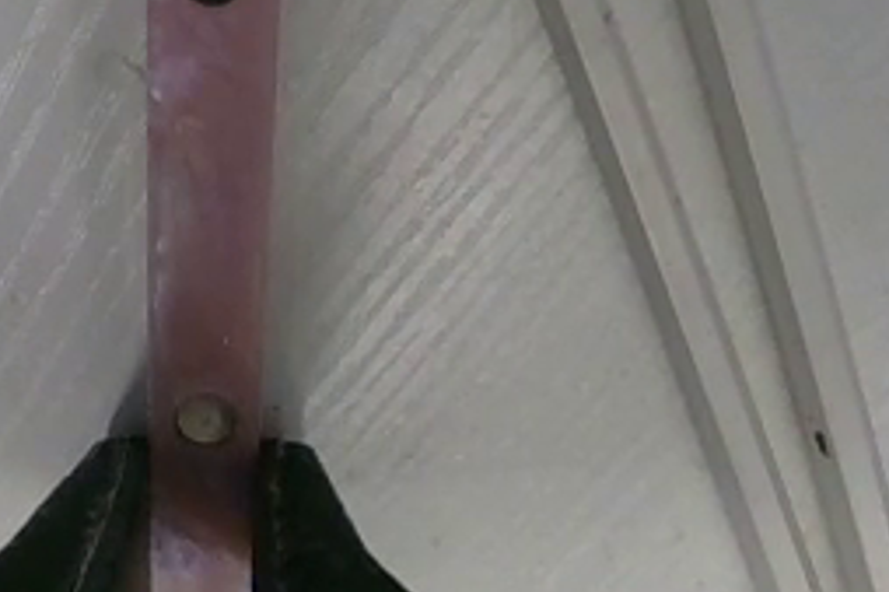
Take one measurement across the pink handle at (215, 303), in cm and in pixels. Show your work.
Real size ~ 1.1 cm
Edges: (152, 303), (264, 303)
Size in the image = 264 - 152 = 112 px
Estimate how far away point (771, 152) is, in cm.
13.2
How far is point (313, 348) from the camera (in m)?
0.140
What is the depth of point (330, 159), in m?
0.128
